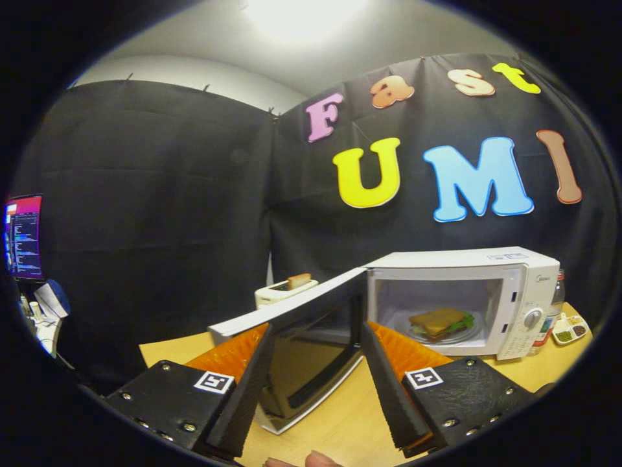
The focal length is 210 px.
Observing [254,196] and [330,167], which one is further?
[254,196]

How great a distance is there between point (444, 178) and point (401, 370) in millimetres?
696

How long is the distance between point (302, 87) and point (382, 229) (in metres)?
2.394

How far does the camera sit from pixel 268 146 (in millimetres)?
1194

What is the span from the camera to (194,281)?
2.783 feet

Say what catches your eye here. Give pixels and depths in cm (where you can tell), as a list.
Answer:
- toaster (278, 294): 54.3 cm
- glaring ceiling lamp (300, 16)
- bottle (559, 293)
- microwave (479, 292)
- wooden table (337, 421)
- snack tray (570, 328)

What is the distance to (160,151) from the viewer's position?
2.452ft

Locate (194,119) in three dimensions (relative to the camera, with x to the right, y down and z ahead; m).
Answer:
(-0.632, -0.714, 0.865)

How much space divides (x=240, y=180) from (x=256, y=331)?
105.8cm

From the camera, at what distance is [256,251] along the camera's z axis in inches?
42.51

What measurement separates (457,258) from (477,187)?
318 millimetres

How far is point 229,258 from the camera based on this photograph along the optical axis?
978 millimetres

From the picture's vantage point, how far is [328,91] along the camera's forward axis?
38.55 inches

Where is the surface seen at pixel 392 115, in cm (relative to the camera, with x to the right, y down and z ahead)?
(33.4, -57.4, 71.3)

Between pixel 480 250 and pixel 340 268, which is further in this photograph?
pixel 340 268

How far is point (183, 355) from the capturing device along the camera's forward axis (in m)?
0.391

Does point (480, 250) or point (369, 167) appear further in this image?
point (369, 167)

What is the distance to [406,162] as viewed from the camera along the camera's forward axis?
0.670 metres
